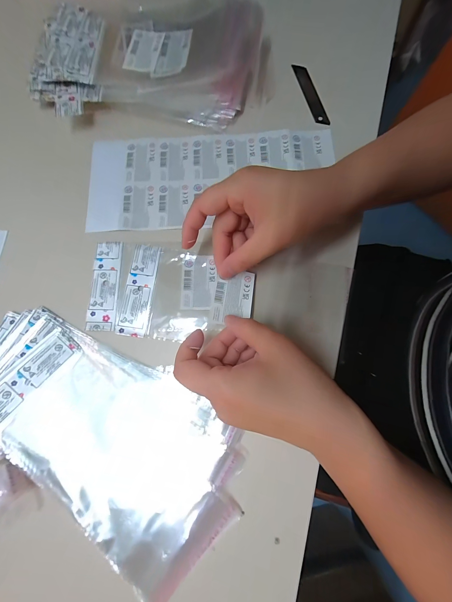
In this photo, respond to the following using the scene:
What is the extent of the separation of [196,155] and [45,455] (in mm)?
347

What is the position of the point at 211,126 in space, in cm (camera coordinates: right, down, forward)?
(-1.7, -21.3, 29.4)

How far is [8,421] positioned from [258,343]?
0.776 ft

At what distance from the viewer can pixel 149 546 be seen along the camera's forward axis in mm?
202

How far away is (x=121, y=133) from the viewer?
30.4 cm

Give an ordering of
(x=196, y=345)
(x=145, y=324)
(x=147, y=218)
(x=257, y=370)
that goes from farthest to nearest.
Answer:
(x=147, y=218), (x=145, y=324), (x=196, y=345), (x=257, y=370)

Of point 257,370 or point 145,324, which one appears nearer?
point 257,370

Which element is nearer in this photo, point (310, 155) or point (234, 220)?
point (234, 220)

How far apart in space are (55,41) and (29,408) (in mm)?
417

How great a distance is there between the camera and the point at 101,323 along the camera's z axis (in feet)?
0.816

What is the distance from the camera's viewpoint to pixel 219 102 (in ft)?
0.957

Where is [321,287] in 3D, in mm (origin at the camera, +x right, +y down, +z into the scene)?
(100, -14, 252)

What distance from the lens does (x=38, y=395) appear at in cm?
22.7

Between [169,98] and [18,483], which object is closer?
[18,483]

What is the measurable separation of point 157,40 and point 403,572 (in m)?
0.589

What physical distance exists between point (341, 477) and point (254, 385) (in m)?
0.100

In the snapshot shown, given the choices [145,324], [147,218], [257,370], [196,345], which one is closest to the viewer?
[257,370]

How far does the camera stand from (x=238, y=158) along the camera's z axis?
29.0cm

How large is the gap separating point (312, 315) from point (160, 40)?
383 mm

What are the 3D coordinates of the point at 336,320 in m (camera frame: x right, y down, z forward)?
(0.112, 0.020, 0.244)

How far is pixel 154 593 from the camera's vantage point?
190mm

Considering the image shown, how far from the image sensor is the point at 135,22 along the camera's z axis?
313 mm

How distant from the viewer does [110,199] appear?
28.2cm
